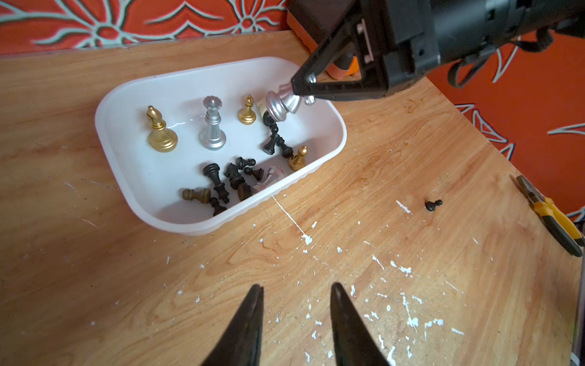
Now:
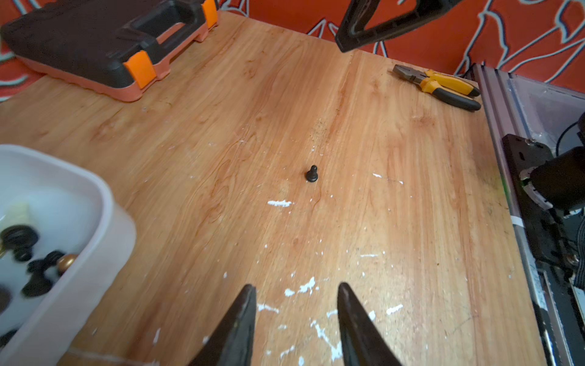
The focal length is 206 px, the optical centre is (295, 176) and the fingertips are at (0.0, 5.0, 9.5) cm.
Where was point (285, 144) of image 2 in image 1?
[418, 172]
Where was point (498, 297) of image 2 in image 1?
out of view
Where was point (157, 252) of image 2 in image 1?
[325, 179]
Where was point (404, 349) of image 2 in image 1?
[454, 360]
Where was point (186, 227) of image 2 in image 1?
[344, 178]
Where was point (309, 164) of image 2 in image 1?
[431, 198]
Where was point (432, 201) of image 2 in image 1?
[510, 289]
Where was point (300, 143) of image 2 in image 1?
[428, 179]
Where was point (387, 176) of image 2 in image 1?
[482, 247]
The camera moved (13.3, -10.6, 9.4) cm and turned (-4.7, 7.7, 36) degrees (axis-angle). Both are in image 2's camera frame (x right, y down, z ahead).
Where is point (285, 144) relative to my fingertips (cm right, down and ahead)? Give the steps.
Match in image 1: (418, 172)
Lens distortion: small
Without the rotation = (418, 172) rotated by (4.7, -7.7, -36) degrees = (357, 96)
Parallax in x = 357 − 285 = 72 px
Pixels from centre = 357 − 295 = 62 px
Depth = (focal length × move right − pixels from centre × move ahead) ÷ parallax = (206 × 13.3 − 62 × 9.4) ÷ 72 = (2739.8 − 582.8) ÷ 72 = 2157 ÷ 72 = 30.0 cm
Right of the camera ≈ -1.5 cm
Down from the camera ≈ -4.5 cm
Offset = (right, down, depth) − fingertips = (-1.5, -4.5, 30.0) − (0.0, 5.0, 9.5) = (-1.5, -9.5, 20.5) cm
Between the fingers? no
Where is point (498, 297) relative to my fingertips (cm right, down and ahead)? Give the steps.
Match in image 1: out of view, so can't triangulate
Estimated depth ≈ 22.1 cm
Right of the camera ≈ 21.8 cm
Down from the camera ≈ 12.2 cm
Offset = (right, down, depth) − fingertips = (21.8, 12.2, 22.1) − (0.0, 5.0, 9.5) = (21.8, 7.2, 12.6) cm
Between the fingers? no
